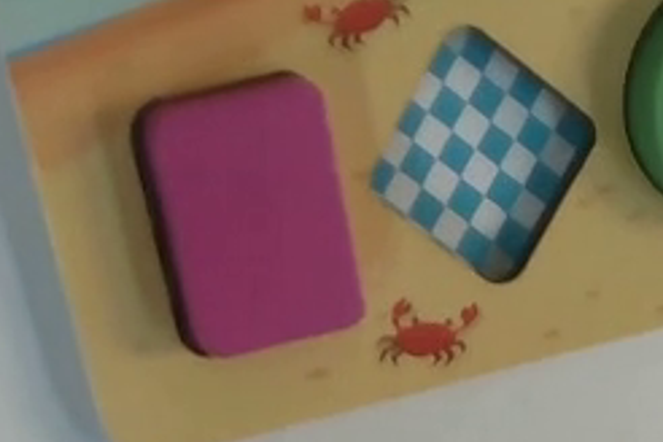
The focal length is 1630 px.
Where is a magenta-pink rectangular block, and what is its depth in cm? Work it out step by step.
Location: (238, 160)
Edges: (222, 90), (279, 343)
Size in pixels = √((279 − 222)² + (343 − 90)²) = 259 px
Physical size ≈ 3.3 cm
Depth = focal length × physical size ÷ size in pixels = 1630 × 3.3 ÷ 259 = 20.8 cm
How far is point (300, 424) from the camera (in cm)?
23.5
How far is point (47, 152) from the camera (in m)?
0.205
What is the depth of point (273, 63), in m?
0.208
